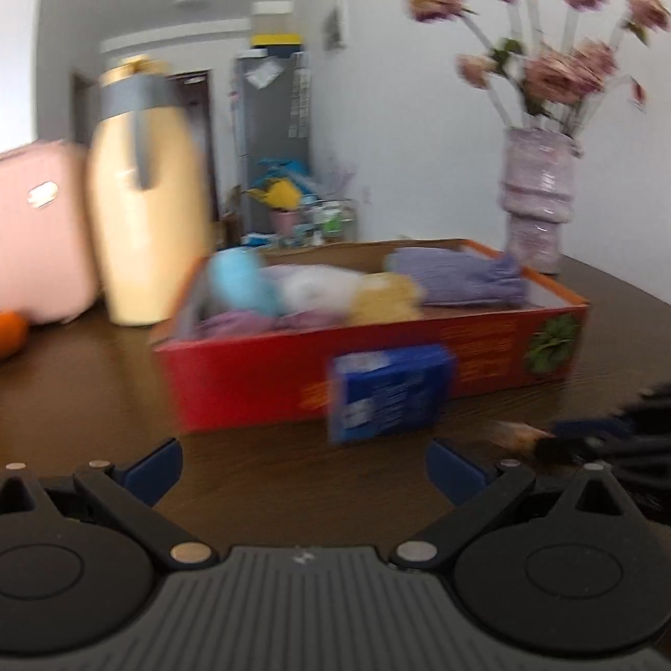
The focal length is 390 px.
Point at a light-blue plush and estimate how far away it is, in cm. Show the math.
Pixel: (241, 283)
Edges: (217, 299), (265, 275)
Span in the image = √((265 - 217)² + (299 - 275)²) = 54 px
Physical span ≈ 4.3 cm
Depth = focal length × physical span / span in the image = 390 × 4.3 / 54 = 31.1 cm
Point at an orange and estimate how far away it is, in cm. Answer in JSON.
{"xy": [4, 333], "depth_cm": 34.7}
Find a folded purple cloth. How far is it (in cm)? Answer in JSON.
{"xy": [458, 276], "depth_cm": 33.5}
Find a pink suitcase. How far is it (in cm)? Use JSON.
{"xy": [4, 233], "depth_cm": 35.2}
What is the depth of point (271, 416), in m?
0.249
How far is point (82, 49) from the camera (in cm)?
228.5
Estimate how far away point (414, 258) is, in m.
0.369
